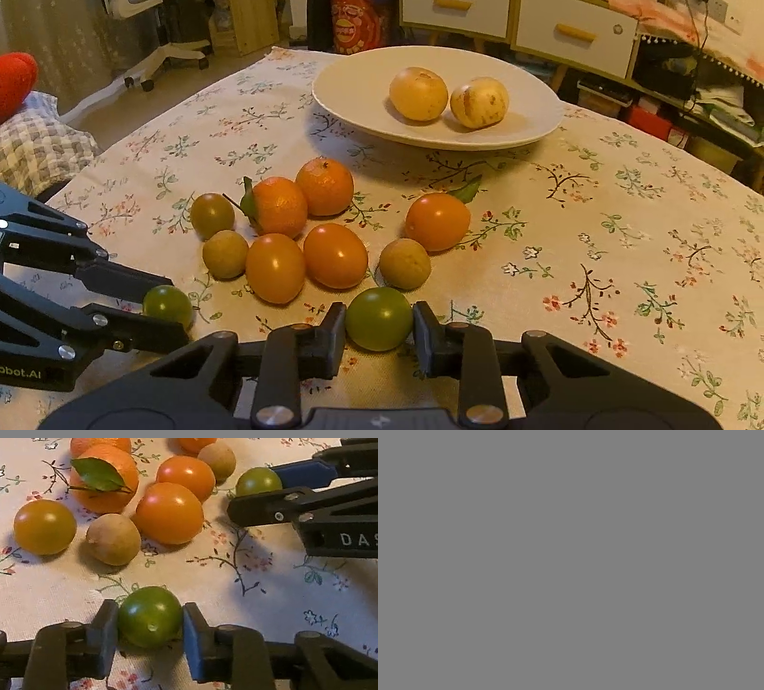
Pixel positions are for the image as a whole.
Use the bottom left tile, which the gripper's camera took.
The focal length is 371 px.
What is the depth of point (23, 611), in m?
0.163
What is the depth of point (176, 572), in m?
0.192
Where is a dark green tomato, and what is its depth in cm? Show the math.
Position in the image: (149, 615)
Edge pixels: (150, 585), (150, 650)
Apparent span = 650 - 585 = 65 px
Real span: about 2.7 cm
Depth = focal length * real span / apparent span = 371 * 2.7 / 65 = 15.4 cm
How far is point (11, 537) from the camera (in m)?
0.190
